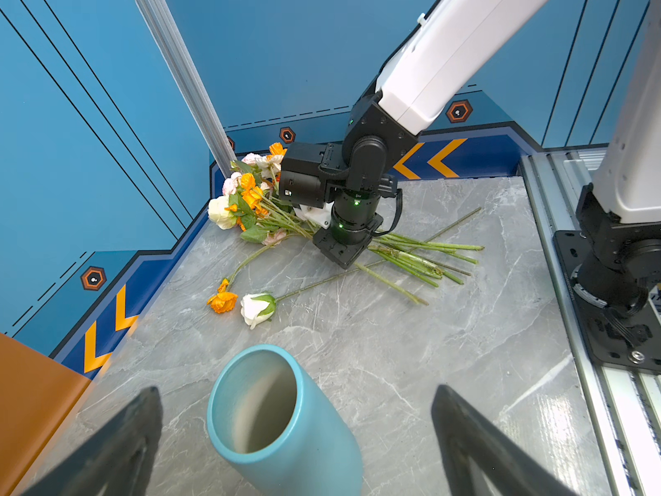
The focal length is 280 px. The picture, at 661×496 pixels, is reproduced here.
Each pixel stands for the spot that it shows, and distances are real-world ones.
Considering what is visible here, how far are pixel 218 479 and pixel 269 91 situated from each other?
2.288 feet

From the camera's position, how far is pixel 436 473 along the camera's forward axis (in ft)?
1.05

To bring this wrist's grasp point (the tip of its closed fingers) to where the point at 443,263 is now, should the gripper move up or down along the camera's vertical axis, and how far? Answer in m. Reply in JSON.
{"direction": "up", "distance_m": 0.026}

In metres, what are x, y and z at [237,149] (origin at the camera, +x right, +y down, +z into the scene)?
(-0.279, -0.273, 0.791)

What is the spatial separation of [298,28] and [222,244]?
46.1 cm

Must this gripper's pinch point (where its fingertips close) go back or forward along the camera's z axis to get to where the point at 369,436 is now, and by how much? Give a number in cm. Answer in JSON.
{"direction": "forward", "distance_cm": 25.6}

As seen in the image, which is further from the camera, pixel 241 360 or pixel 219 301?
pixel 219 301

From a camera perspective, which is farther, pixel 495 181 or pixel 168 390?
pixel 495 181

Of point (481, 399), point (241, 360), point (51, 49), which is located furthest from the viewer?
point (51, 49)

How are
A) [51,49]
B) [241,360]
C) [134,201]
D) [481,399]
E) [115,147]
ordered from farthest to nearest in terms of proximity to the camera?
[134,201], [115,147], [51,49], [481,399], [241,360]

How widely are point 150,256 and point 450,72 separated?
652mm

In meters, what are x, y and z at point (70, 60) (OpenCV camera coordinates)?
(-0.462, -0.311, 0.435)

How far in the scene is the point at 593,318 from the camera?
387 millimetres

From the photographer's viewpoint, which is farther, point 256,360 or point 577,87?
point 577,87

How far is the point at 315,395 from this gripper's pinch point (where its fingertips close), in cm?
12.1

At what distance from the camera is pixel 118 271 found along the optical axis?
53.6cm

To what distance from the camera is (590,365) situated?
0.36 m

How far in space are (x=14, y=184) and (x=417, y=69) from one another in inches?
22.85

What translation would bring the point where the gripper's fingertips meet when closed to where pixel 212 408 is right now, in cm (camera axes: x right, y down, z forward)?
(-7.0, 5.5, 9.2)

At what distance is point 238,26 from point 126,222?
460mm

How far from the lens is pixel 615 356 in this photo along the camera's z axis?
1.185ft

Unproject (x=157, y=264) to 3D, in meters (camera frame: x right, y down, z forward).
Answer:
(-0.417, 0.037, 0.621)

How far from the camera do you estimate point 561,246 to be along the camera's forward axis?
0.46 m

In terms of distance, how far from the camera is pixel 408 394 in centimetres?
37.3

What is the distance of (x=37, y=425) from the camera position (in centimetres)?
41.8

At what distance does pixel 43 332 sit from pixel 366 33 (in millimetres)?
766

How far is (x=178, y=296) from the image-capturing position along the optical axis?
564mm
